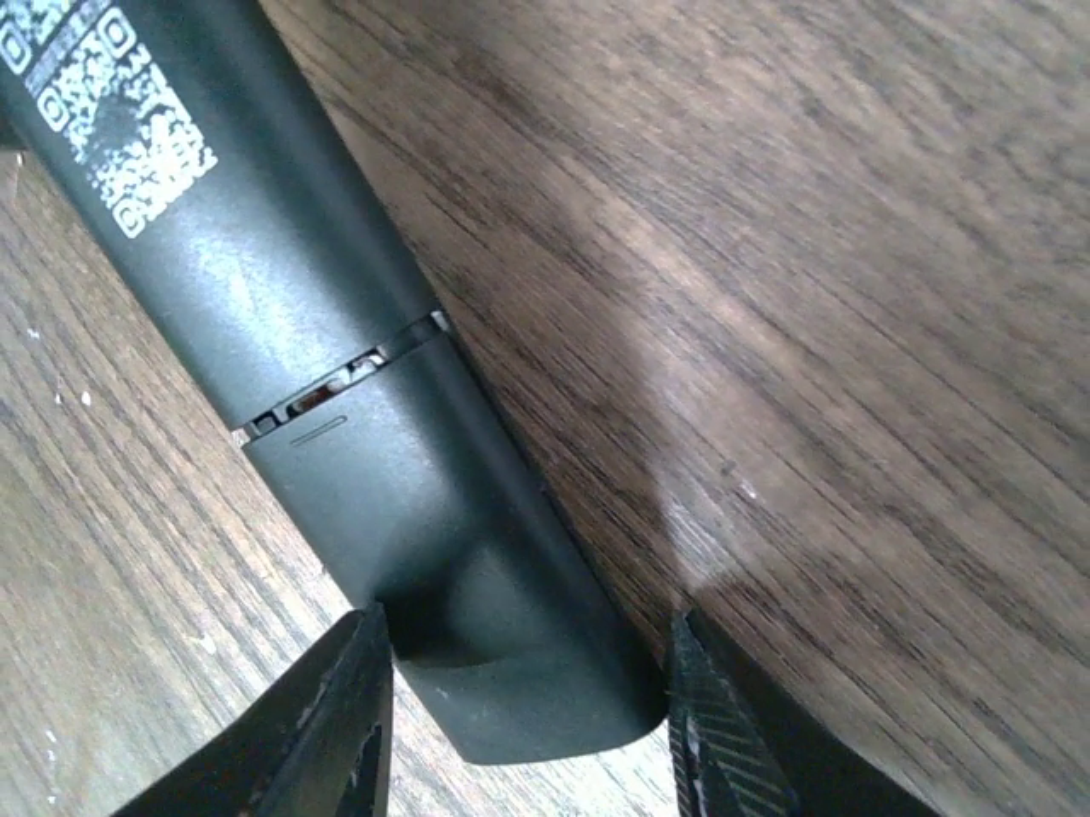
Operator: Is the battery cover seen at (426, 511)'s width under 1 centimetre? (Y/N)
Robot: N
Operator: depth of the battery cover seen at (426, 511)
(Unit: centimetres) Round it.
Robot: 8 centimetres
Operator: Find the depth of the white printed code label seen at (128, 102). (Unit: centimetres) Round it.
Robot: 7 centimetres
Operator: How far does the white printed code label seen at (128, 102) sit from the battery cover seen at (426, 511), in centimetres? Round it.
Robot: 6 centimetres
